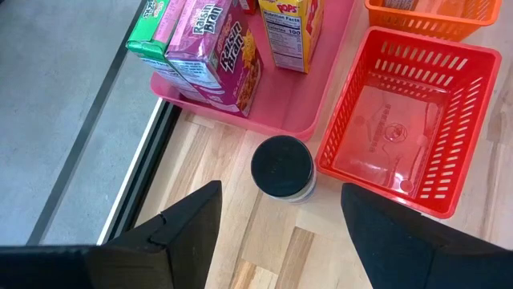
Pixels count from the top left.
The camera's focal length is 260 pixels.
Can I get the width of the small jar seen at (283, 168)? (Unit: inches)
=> 1.8 in
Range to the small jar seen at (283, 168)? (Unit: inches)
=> 7.2 in
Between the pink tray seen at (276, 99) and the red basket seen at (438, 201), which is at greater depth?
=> the pink tray
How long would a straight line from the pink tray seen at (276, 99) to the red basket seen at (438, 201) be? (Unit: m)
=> 0.192 m
